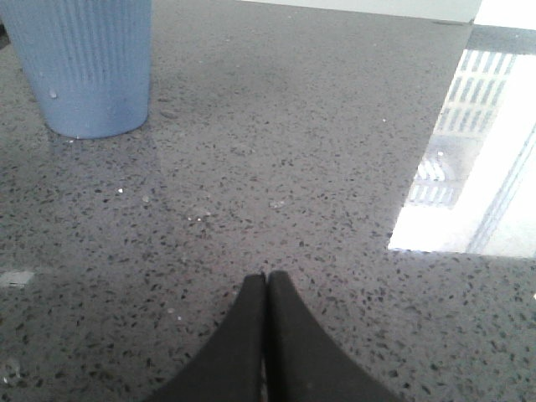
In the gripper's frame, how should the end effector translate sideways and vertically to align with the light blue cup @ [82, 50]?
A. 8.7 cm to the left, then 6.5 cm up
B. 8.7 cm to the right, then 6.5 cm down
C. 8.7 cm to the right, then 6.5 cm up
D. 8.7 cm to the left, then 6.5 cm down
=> A. 8.7 cm to the left, then 6.5 cm up
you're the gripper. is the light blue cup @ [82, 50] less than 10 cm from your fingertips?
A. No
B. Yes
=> A. No
